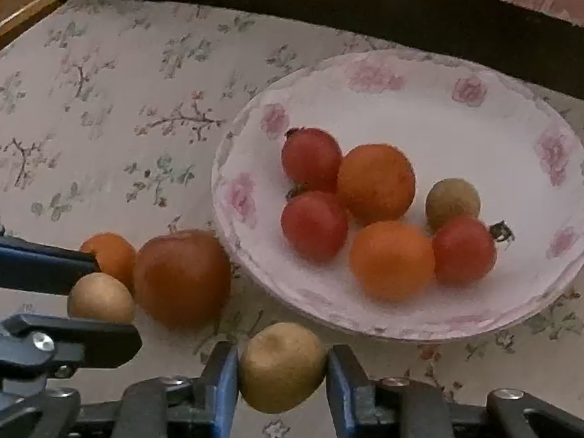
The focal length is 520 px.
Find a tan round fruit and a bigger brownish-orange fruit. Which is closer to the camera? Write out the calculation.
Tan round fruit: pixel (283, 357), depth: about 14.0 cm
Bigger brownish-orange fruit: pixel (183, 272), depth: about 20.8 cm
Depths: 14.0 < 20.8
Closer to the camera: tan round fruit
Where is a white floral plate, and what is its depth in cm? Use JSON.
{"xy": [463, 120], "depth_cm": 27.8}
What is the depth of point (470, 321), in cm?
18.4
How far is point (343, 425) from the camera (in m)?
0.105
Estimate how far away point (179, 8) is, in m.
0.413
